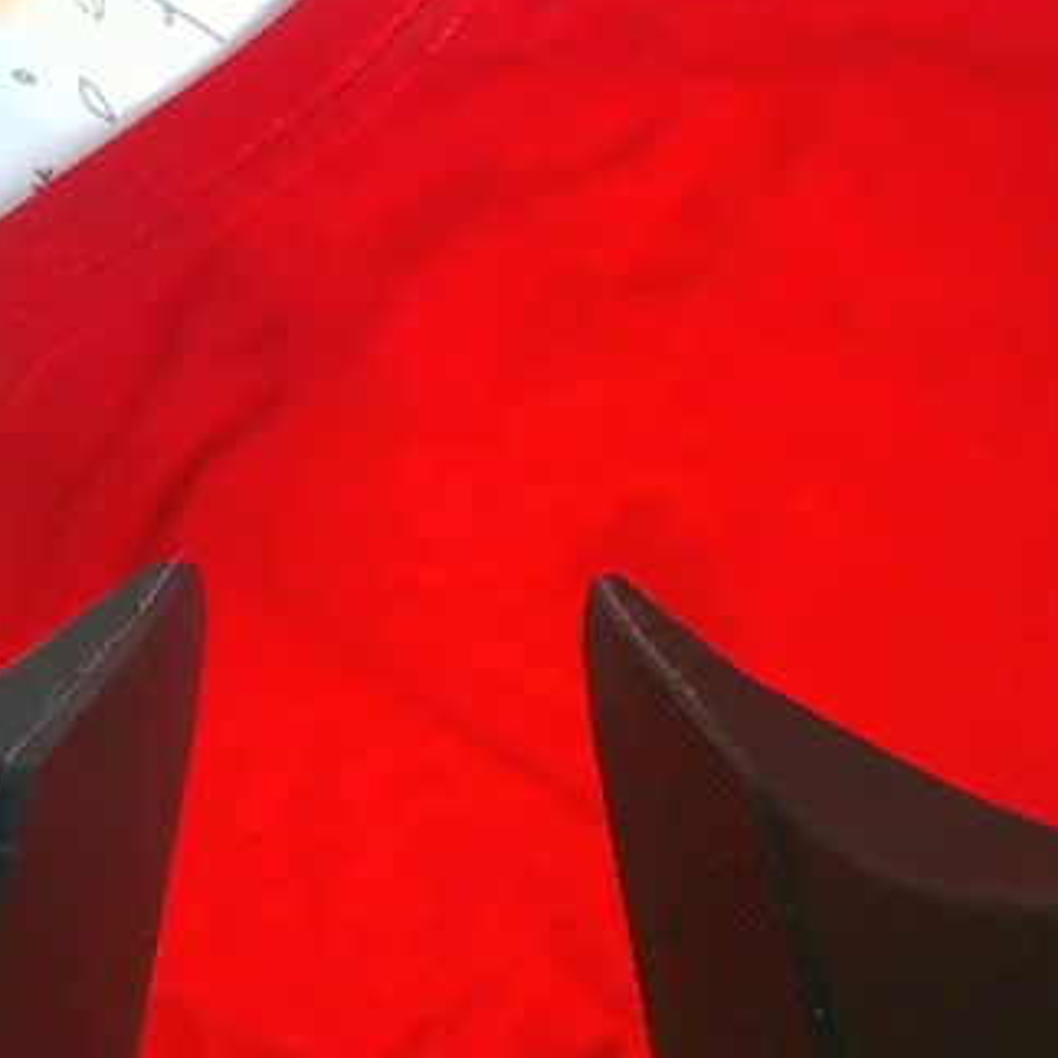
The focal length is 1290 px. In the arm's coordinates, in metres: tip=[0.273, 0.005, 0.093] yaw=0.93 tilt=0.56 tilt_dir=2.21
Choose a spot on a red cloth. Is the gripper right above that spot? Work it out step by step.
Red cloth: at (853, 168)
Spot straight below the gripper: (306, 398)
Gap right in the image: about 0.094 m
Gap up in the image: about 0.038 m
Image right, in the arm's axes = (cos(yaw), sin(yaw)) = (cos(0.93), sin(0.93)) = (0.598, 0.802)
Image up, in the arm's axes = (-sin(yaw), cos(yaw)) = (-0.802, 0.598)
Move = gap right * image right + gap up * image up = 0.094 * (0.598, 0.802) + 0.038 * (-0.802, 0.598) = (0.026, 0.098) m
Target = tip + move = (0.273, 0.005) + (0.026, 0.098) = (0.299, 0.103) m
Length of the move = sqrt(0.026^2 + 0.098^2) = 0.101 m
Lined up (within 0.02 m)? 0.101 >= 0.02, so no
